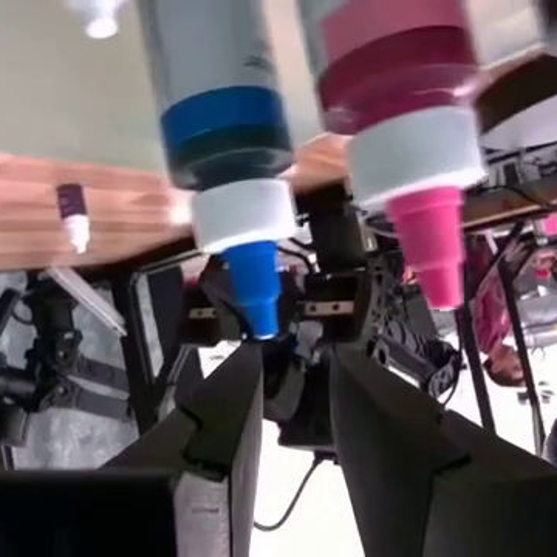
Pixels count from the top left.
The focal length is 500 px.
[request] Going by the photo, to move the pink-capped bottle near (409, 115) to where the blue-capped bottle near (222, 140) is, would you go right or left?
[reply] left
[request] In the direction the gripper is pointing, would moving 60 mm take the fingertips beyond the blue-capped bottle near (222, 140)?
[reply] Yes.
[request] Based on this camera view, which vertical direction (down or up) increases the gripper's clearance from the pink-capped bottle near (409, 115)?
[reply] down
